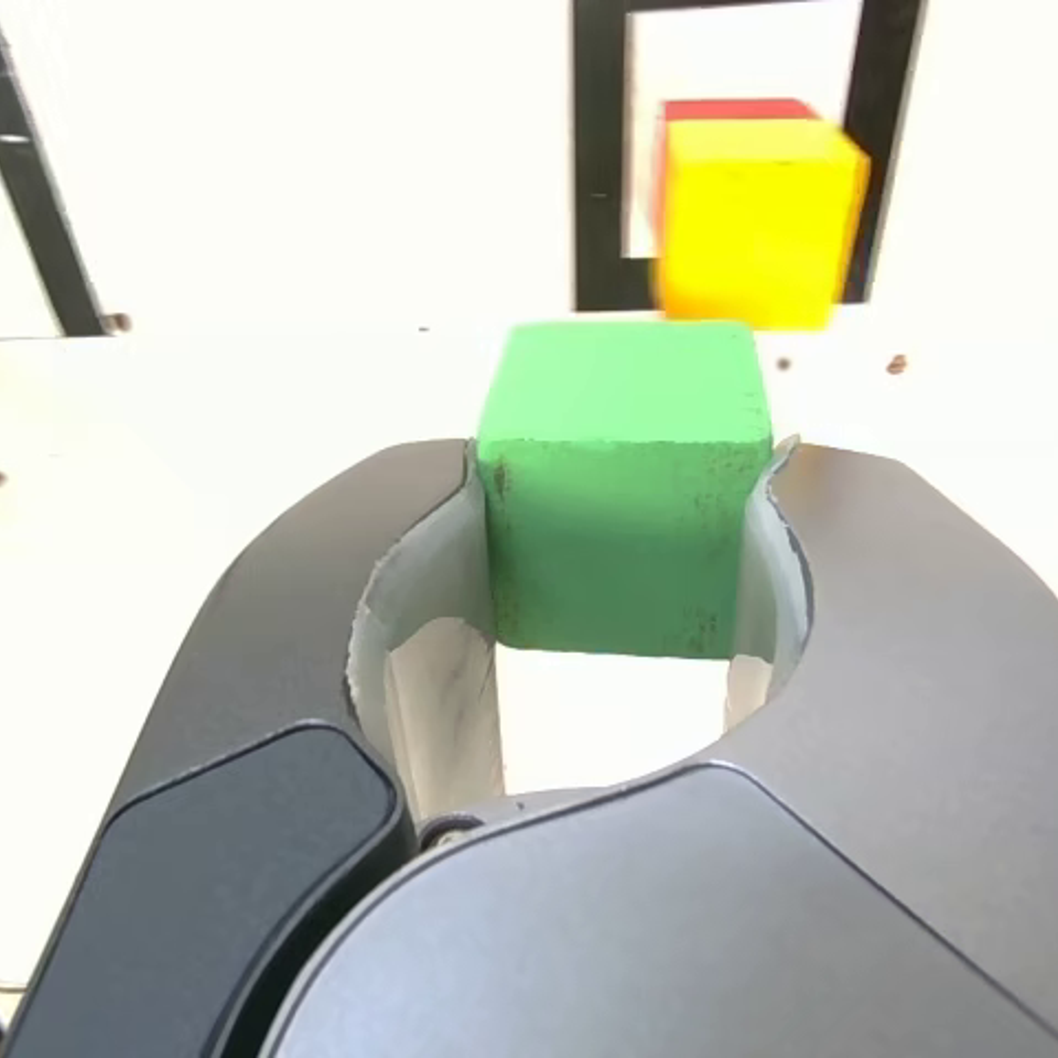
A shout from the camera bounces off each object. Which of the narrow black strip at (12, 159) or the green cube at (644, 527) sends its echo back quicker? the green cube
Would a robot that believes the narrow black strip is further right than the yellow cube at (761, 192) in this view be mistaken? yes
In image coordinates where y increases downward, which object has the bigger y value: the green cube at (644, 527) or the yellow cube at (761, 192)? the green cube
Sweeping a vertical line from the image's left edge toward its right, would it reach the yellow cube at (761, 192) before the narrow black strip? no
